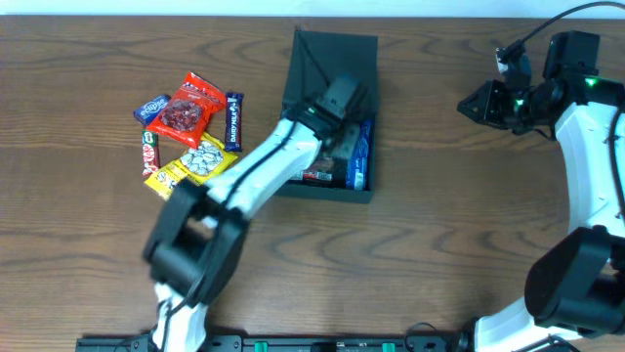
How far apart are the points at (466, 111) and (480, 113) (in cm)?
7.6
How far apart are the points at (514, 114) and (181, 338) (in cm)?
58.4
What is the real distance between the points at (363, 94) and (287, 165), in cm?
21.0
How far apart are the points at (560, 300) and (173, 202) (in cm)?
41.4
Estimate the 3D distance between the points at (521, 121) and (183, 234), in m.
0.516
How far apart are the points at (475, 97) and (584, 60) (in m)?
0.182
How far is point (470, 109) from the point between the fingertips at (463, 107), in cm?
1.3
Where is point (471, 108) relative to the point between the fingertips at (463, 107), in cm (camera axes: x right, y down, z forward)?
1.1, 0.3, -0.8
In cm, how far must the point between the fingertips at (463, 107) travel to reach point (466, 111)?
3.1
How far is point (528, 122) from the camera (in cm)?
66.8
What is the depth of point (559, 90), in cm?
55.5
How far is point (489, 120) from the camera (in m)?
0.697
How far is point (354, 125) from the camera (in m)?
0.788
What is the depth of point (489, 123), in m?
0.707
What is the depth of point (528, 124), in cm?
67.4
